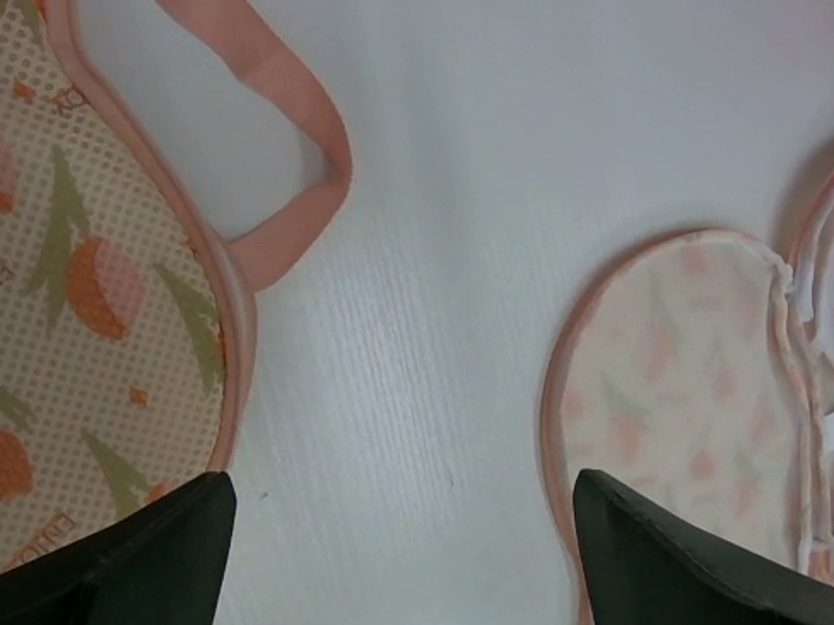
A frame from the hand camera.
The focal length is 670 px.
Question: If a pan meant to centre the pink strap at column 223, row 19 went the wrong way, which edge of the view would the pink strap at column 223, row 19 drift toward, left or right?
Answer: left

Question: To tow the bag at column 48, row 316 further from the centre of the photo, which side of it should the rope be tied to, left or right?
Answer: left

